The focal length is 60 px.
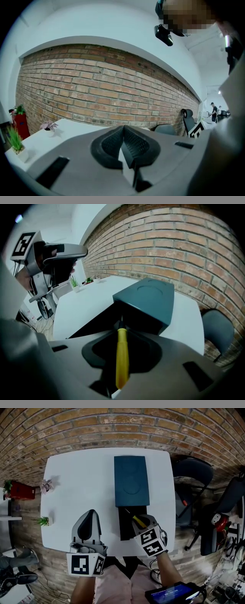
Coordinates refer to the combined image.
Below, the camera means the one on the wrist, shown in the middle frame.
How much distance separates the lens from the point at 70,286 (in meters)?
1.375

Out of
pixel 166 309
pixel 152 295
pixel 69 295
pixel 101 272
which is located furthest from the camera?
pixel 101 272

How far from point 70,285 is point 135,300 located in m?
2.092

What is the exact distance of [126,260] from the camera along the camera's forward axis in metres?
0.430

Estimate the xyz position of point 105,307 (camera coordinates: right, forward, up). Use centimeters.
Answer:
(-6.9, 22.6, -2.3)

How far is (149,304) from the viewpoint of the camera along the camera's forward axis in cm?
11.9

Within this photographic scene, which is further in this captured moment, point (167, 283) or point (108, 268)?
point (108, 268)

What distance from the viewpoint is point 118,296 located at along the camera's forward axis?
151mm

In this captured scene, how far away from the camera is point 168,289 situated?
0.165 metres

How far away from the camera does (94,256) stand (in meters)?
0.748

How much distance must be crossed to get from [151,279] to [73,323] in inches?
14.55

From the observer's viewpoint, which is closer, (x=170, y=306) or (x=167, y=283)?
(x=170, y=306)

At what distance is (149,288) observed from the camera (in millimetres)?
182

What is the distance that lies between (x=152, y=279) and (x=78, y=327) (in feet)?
1.172

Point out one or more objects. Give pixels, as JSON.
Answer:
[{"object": "slim yellow plastic handle", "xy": [122, 357]}, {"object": "brick wall", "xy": [183, 246]}]

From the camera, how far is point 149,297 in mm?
141

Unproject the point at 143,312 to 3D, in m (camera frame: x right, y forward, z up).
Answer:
(0.040, 0.106, -0.020)

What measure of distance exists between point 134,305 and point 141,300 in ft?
0.081
